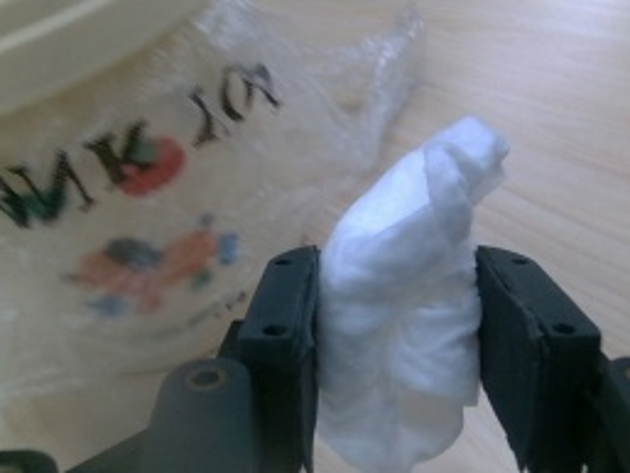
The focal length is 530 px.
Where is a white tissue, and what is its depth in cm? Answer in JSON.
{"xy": [398, 310], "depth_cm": 9.4}
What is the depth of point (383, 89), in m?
0.289
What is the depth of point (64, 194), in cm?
14.7
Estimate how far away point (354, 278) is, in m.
0.090
